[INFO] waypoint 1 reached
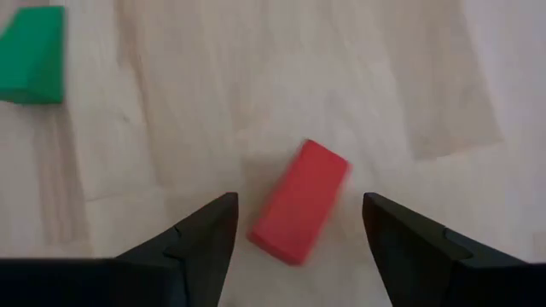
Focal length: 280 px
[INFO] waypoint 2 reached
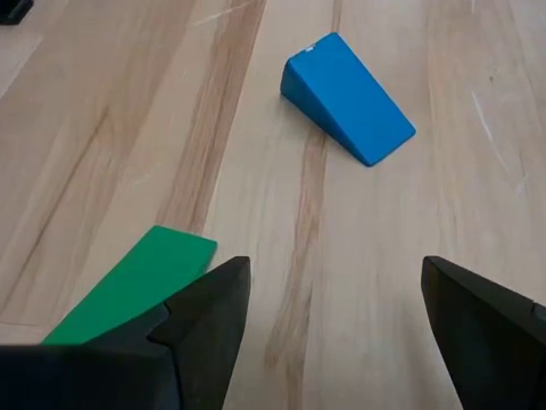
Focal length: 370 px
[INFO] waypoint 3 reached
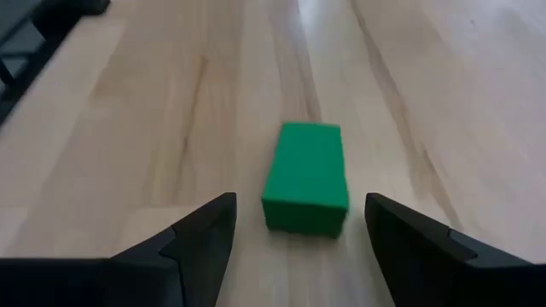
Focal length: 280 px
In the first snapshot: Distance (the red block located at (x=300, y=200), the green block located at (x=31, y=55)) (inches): 6.5
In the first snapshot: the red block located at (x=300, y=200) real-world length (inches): 2.3
